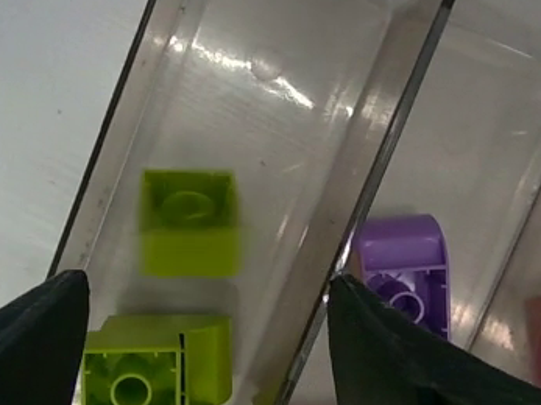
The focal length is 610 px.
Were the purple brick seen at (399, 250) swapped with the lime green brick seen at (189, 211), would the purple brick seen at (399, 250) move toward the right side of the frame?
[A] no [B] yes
[A] no
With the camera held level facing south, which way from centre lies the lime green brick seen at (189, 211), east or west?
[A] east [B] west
[A] east
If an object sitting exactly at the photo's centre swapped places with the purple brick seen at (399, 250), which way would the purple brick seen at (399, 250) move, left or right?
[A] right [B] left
[B] left
